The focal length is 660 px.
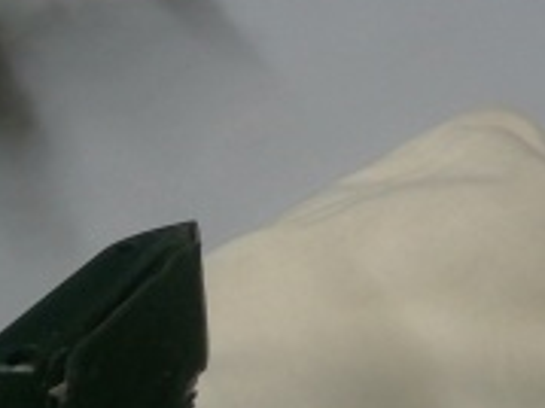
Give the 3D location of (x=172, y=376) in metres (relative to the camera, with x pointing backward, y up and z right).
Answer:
(-0.088, -0.022, -0.012)

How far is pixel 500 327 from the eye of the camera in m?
0.14

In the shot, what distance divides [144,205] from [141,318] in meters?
0.16

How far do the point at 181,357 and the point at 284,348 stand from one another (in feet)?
0.26

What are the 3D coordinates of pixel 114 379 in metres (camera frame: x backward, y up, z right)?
(-0.075, -0.019, -0.016)

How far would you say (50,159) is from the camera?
0.912ft

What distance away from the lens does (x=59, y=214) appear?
25.3 centimetres

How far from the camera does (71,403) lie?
0.07 m

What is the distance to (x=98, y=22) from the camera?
0.34m

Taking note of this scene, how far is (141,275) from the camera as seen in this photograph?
0.08 m

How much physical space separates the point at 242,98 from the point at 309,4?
6.0 cm

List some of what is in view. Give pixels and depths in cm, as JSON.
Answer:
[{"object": "cloth", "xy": [503, 406], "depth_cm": 13.6}]

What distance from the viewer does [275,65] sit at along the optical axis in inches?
10.53

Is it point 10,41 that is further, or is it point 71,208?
point 10,41

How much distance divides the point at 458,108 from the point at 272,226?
7.9cm

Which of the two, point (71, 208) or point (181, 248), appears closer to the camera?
point (181, 248)

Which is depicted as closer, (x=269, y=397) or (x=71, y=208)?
(x=269, y=397)

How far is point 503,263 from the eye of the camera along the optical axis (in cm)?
14.8
